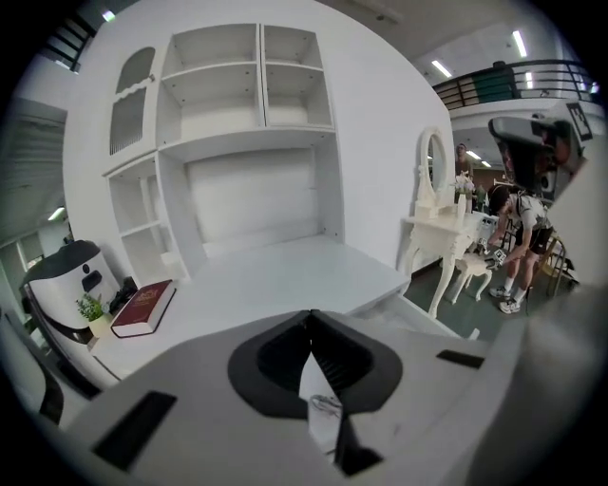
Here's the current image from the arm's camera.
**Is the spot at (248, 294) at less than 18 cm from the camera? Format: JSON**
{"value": false}

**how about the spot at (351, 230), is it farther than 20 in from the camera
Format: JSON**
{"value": true}

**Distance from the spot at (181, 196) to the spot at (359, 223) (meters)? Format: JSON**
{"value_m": 1.042}

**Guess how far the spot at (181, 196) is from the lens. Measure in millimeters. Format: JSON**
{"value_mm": 499}

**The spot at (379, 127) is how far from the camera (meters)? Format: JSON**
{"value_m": 0.808}

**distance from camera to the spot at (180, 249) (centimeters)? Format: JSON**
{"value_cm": 43.8}

